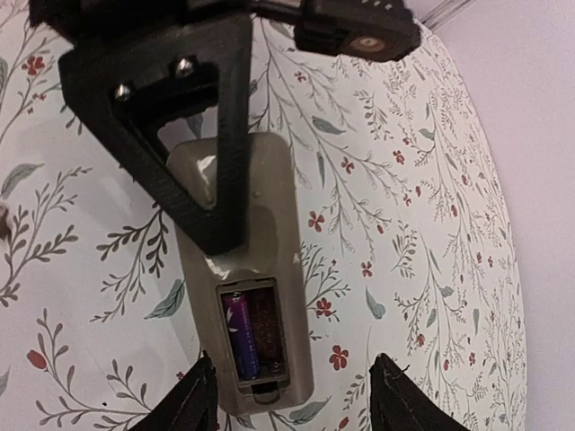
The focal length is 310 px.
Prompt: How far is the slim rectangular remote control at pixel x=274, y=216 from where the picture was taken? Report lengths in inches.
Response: 4.4

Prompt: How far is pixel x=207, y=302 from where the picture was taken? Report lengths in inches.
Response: 4.5

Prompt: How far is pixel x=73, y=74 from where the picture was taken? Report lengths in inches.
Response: 2.9

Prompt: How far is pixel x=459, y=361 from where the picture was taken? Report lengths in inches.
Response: 10.1

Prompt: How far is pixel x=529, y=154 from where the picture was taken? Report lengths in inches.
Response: 16.7

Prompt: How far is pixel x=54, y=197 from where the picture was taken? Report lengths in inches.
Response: 4.8

